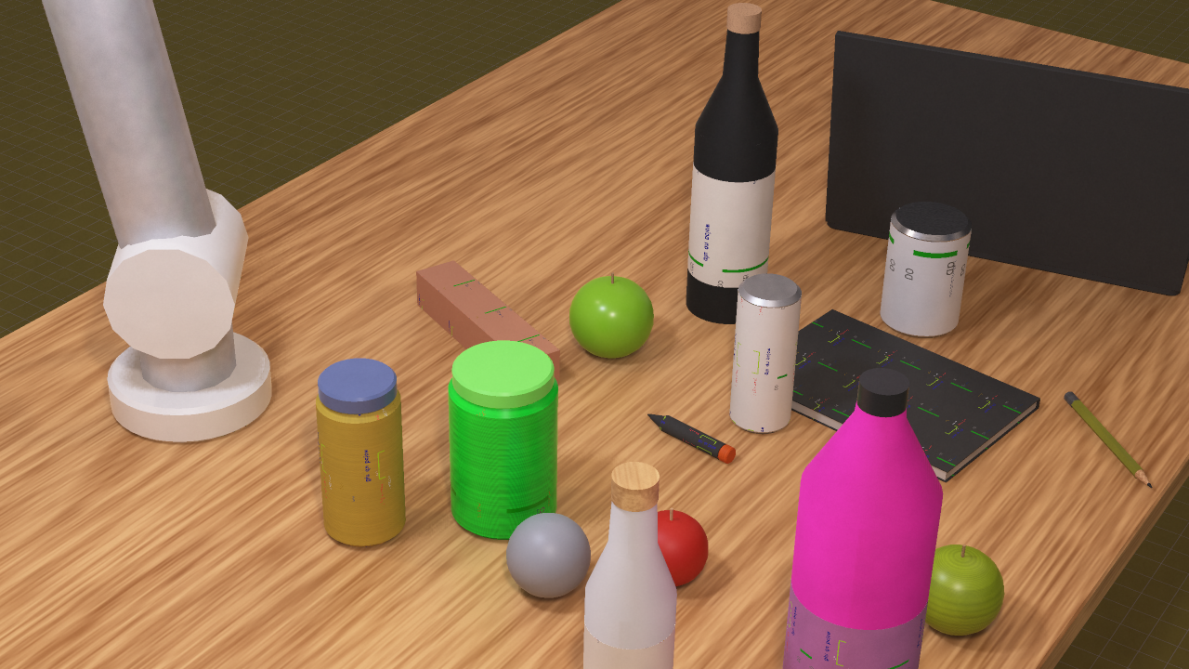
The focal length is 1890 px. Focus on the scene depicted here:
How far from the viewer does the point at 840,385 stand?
167.7cm

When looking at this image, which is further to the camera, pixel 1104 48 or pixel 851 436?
pixel 1104 48

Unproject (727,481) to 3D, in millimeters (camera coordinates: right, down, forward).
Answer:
(111, 122, 1568)

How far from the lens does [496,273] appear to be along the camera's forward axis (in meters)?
1.856

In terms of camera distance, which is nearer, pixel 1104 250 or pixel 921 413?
pixel 921 413

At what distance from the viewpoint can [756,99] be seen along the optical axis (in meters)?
1.685

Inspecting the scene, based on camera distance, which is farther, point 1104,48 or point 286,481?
point 1104,48

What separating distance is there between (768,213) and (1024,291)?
289mm

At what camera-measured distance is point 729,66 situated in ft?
5.494

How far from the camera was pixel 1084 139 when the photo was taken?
1.775 metres

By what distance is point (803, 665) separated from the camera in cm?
121.3

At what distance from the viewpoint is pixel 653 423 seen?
1640 mm

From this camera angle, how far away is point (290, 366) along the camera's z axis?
67.13 inches

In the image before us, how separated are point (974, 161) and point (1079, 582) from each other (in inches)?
20.32

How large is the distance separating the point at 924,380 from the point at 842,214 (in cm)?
29.9

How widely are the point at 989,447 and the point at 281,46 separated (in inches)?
102.87

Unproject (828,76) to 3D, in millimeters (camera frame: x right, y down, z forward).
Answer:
(282, -312, 2280)

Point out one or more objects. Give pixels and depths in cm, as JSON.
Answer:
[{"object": "ball", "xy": [548, 555], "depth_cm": 139.7}, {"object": "bottle", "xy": [631, 582], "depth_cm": 119.7}]
